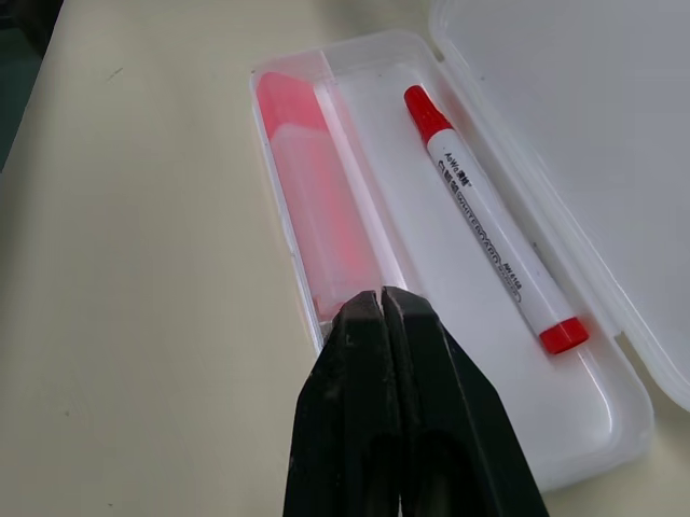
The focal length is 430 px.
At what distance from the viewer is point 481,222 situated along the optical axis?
16.1cm

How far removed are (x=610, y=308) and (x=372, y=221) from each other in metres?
0.088

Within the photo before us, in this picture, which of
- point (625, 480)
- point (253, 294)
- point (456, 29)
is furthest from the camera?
point (456, 29)

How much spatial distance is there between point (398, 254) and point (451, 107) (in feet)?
0.246

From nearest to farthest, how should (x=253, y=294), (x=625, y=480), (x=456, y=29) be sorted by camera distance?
(x=625, y=480), (x=253, y=294), (x=456, y=29)

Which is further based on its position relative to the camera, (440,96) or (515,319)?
(440,96)

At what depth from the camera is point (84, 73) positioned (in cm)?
22.6

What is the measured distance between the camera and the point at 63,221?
18.2 cm

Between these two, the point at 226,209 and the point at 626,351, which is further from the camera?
the point at 226,209

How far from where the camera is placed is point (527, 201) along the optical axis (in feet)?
0.521

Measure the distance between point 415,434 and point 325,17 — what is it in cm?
23.3

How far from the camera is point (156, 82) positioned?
0.717 feet

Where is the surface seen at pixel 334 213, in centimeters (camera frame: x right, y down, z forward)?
(-0.2, -1.7, 15.9)

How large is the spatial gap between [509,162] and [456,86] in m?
0.046

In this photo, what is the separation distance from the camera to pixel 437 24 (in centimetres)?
20.2

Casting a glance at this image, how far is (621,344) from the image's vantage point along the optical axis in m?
0.137

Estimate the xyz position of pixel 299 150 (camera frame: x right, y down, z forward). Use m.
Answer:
(-0.016, -0.043, 0.169)

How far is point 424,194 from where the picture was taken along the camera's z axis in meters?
0.176

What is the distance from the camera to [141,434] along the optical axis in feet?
0.454

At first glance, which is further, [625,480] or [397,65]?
[397,65]

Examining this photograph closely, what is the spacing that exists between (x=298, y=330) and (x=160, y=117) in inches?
5.17

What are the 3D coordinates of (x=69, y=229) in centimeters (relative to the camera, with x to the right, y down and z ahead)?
(-11.5, -1.2, 17.9)

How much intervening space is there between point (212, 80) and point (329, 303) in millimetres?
142
